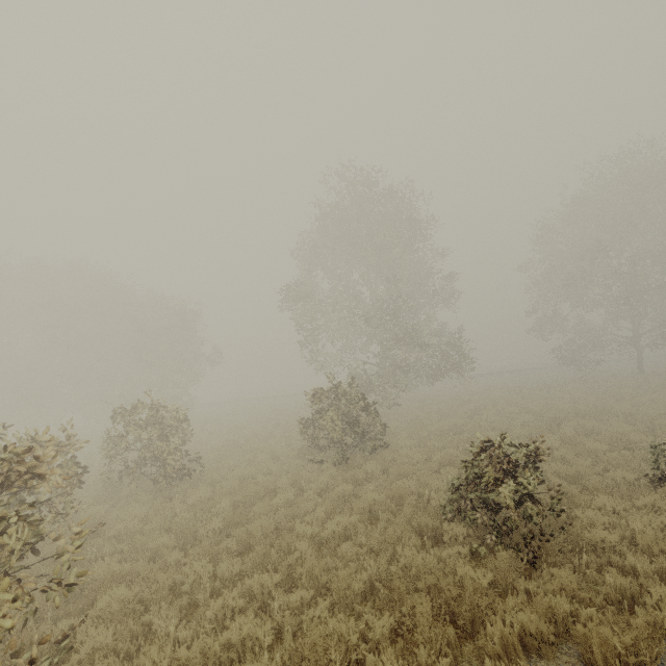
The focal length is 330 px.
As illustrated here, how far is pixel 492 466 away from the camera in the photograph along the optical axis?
654 cm

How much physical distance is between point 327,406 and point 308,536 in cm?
655

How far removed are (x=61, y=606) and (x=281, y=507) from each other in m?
4.95

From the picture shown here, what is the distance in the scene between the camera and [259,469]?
515 inches

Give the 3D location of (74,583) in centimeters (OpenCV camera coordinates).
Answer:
(-346, 335, 445)

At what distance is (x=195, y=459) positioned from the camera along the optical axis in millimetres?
13953

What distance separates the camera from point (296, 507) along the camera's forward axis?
28.9 ft

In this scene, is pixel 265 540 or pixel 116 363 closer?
pixel 265 540

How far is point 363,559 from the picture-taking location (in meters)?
6.68

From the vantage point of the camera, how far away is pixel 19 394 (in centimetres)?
2673

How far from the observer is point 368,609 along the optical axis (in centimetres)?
535

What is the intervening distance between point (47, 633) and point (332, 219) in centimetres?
2244

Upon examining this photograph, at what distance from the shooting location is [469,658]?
4504mm

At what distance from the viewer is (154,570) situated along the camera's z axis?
6.44 metres

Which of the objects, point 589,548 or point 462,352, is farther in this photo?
point 462,352

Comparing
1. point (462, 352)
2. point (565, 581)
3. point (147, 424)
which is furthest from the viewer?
point (462, 352)

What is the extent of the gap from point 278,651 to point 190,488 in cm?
871

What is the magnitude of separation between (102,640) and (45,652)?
130 cm

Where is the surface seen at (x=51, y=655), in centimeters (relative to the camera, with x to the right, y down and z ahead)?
(-426, 488, 504)

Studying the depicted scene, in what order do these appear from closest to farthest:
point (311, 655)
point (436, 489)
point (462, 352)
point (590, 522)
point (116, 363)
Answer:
point (311, 655)
point (590, 522)
point (436, 489)
point (462, 352)
point (116, 363)

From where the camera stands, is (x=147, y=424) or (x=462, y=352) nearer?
(x=147, y=424)

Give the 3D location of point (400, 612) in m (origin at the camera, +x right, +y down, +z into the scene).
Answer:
(1.04, 4.32, 5.15)
